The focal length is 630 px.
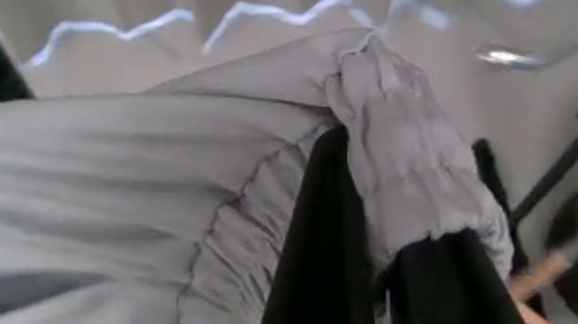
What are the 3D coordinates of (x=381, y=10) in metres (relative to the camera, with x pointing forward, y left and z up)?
(1.469, -0.220, 0.358)

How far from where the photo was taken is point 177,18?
1500 millimetres

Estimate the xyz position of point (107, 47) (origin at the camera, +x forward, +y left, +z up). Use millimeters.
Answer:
(1488, 424, 270)

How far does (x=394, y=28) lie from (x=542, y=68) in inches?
14.24

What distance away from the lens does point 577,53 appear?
1.474 meters

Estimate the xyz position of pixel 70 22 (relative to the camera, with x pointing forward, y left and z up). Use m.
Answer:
(1.485, 0.510, 0.329)

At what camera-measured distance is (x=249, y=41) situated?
4.867ft

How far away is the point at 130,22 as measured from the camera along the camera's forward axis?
1.480 meters

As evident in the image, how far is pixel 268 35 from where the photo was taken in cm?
149.2

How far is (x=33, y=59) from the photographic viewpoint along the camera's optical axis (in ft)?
4.804

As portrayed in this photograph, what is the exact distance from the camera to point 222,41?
4.891 ft

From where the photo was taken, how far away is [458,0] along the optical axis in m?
1.486

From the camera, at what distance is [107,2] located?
142.1 centimetres
